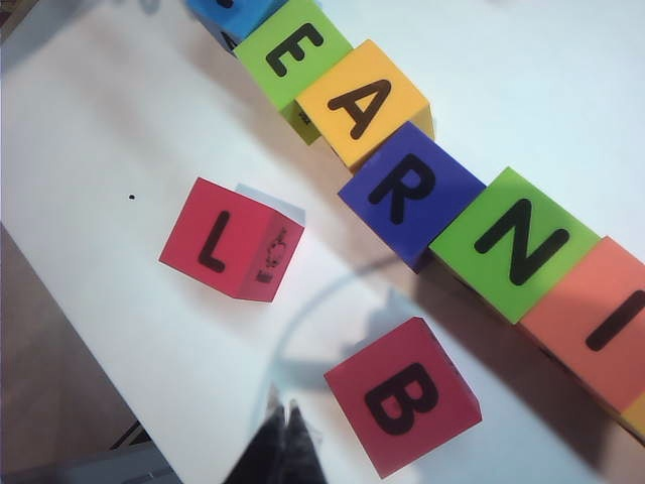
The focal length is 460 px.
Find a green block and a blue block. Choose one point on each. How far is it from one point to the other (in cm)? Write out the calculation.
Green block: pixel (511, 281), depth ≈ 19.7 cm
Blue block: pixel (410, 189), depth ≈ 21.5 cm
Offset across the image ≈ 5.8 cm
Depth offset = 21.5 - 19.7 = 1.8 cm
Straight-line distance = √(offset across the image² + depth offset²) = √(5.8² + 1.8²) = 6.1 cm
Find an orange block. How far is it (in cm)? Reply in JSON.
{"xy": [588, 322], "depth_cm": 18.7}
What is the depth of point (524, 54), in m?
0.26
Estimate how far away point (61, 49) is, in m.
0.36
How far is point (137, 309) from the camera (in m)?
0.30
